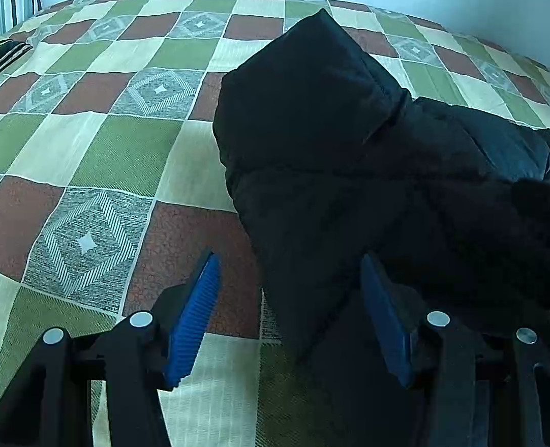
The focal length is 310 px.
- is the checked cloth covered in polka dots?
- no, it has checked squares
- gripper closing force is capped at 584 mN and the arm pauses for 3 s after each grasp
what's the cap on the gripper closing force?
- the gripper closing force is capped at 584 mN.
- Straight-line distance, the surface at column 58, row 137 to the surface at column 186, row 207 (meters)? Use a full sentence.
- The direct distance between the surface at column 58, row 137 and the surface at column 186, row 207 works out to 0.206 meters.
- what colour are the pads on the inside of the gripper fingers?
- blue
- Calculate the distance from the surface at column 77, row 289 to the checked bedspread at column 36, row 168. (Unit: meters) Use a full sentence.
- The direct distance between the surface at column 77, row 289 and the checked bedspread at column 36, row 168 works out to 0.165 meters.
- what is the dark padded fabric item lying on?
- the checked cloth
- i need the depth for the checked bedspread at column 36, row 168
(Unit: meters) Use a full sentence.
- Along the camera's viewing axis, the checked bedspread at column 36, row 168 is 0.264 meters out.
- Given the surface at column 186, row 207 and the surface at column 197, row 439, return the one farther from the camera. Use a full sentence.
- In this photo, of the surface at column 186, row 207 and the surface at column 197, row 439, the more distant one is the surface at column 186, row 207.
